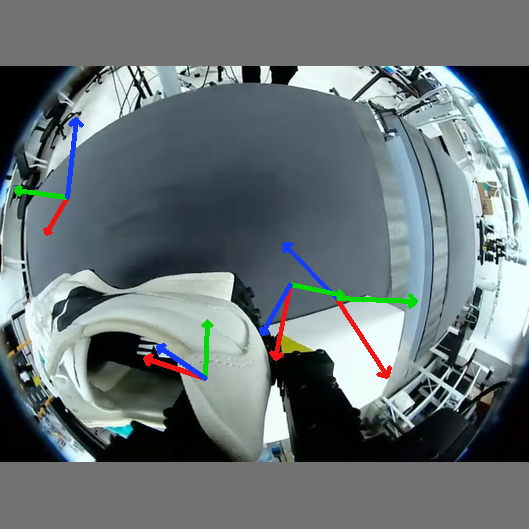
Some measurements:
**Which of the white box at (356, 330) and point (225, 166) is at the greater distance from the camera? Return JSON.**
{"estimate": "point (225, 166)"}

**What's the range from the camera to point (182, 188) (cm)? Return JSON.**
{"estimate_cm": 31.4}

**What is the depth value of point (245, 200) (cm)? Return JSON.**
{"estimate_cm": 34.0}

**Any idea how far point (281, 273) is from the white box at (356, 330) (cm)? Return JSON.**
{"estimate_cm": 19.5}

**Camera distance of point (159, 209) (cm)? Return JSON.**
{"estimate_cm": 31.1}

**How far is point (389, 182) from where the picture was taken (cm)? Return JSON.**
{"estimate_cm": 39.6}

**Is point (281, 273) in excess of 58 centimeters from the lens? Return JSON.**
{"estimate": false}

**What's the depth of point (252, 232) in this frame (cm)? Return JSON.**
{"estimate_cm": 35.2}

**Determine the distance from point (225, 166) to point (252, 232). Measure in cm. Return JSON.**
{"estimate_cm": 16.0}

